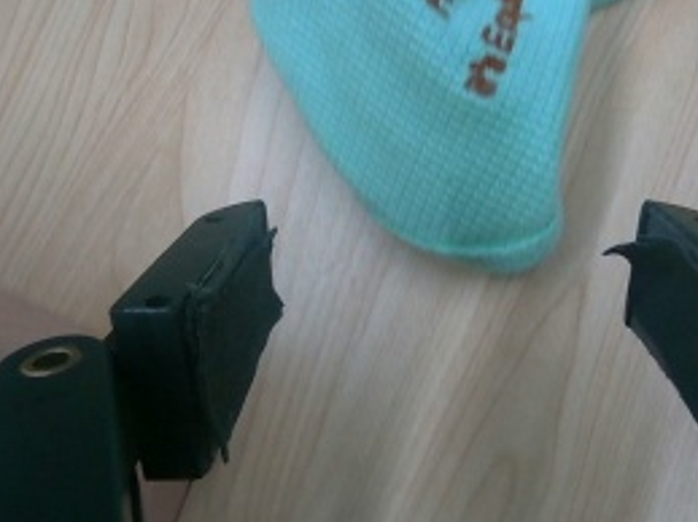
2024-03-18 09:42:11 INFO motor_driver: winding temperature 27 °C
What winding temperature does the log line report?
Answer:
The log line reports a winding temperature of 27 °C.
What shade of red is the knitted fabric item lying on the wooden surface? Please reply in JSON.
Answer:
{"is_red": false, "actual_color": "turquoise"}
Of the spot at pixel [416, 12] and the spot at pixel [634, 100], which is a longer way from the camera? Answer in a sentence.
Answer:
The spot at pixel [634, 100] is more distant.
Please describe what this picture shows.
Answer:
A turquoise knitted item resembling a sock, with brown lettering, lies on a light wood-grain surface between the two dark jaws of a gripper.
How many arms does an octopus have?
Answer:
Eight arms.
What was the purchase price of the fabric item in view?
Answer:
The photo cannot show that.
